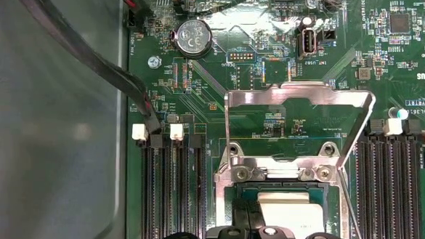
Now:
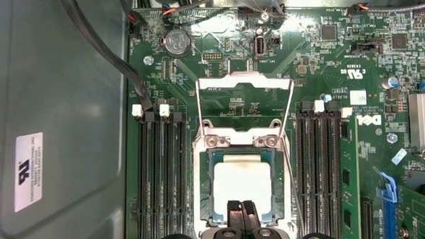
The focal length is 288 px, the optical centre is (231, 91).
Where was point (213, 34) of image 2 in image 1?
[242, 26]
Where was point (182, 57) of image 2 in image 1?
[200, 57]
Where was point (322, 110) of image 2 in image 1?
[398, 132]
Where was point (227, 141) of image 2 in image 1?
[263, 173]
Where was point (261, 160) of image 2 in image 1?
[310, 200]
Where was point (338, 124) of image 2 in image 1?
[418, 150]
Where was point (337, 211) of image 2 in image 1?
out of view
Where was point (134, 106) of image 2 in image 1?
[134, 126]
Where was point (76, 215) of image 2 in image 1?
out of view
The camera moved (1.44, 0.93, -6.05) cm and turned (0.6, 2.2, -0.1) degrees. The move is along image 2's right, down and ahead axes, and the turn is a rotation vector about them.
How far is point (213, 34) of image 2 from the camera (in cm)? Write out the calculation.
Same point in image 1: (242, 26)
Lens distortion: small
With the camera's turn undone = (242, 26) rotated by (-0.6, -2.2, 0.1) degrees = (231, 29)
Parallax in x = 231 - 213 = 18 px
Pixels from centre = 231 - 231 = 0 px
Depth = (focal length * move right - pixels from centre * move ahead) / parallax = (288 * 1.44 - 0 * (-6.05)) / 18 = (414.72 - 0) / 18 = 414.72 / 18 = 23.0 cm
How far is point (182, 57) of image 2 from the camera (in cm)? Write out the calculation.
Same point in image 1: (200, 57)
Lens distortion: small
With the camera's turn undone = (200, 57) rotated by (-0.6, -2.2, 0.1) degrees = (189, 60)
Parallax in x = 189 - 182 = 7 px, too small to triangulate
Depth by eye ~ 23.2 cm
